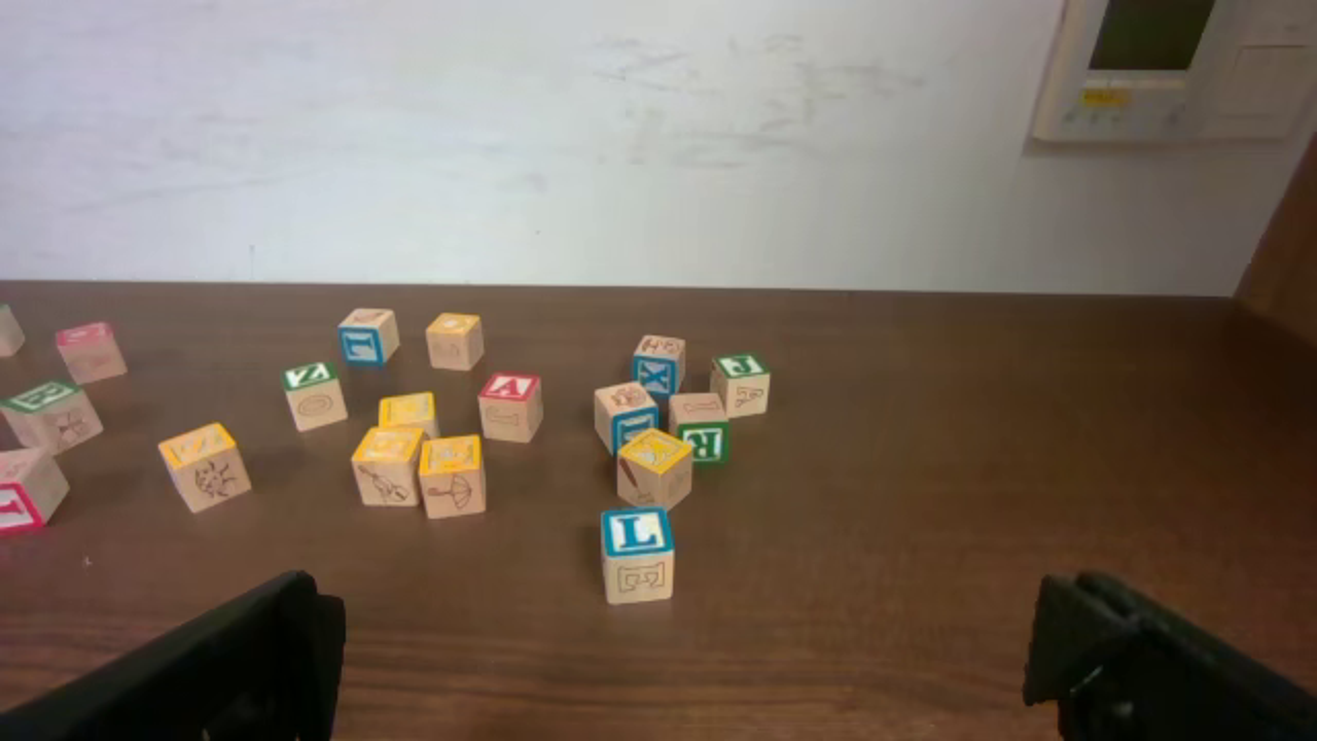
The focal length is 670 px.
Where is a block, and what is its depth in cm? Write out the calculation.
Position in the image: (632, 527)
Edge pixels: (636, 510), (641, 602)
Size in the image = sqrt((641 - 636)^2 + (602 - 510)^2) = 92 px
True size ≈ 4.2 cm
Depth = focal length * true size / size in the image = 670 * 4.2 / 92 = 30.6 cm
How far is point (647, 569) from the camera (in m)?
0.30
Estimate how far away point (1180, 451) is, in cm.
41.9
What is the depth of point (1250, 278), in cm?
63.0
